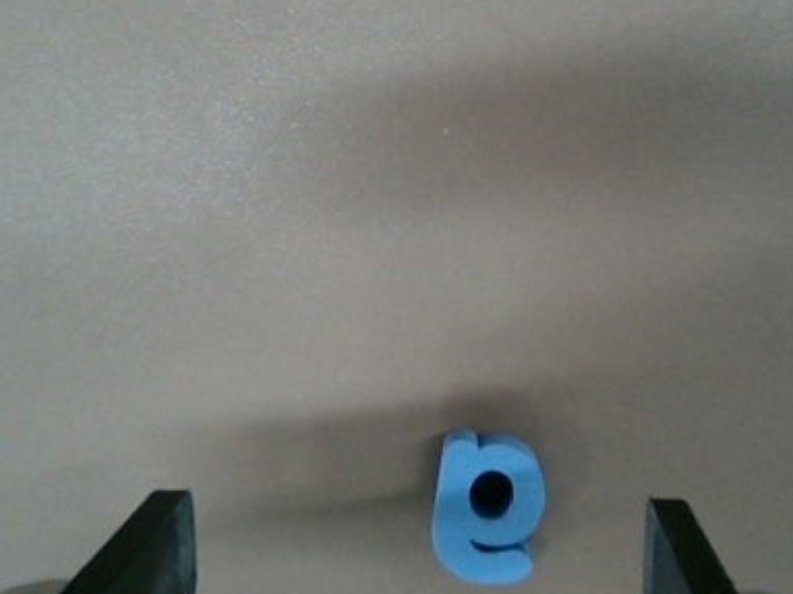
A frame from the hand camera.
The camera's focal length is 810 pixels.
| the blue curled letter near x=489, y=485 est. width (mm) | 24 |
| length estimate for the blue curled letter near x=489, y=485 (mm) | 34 |
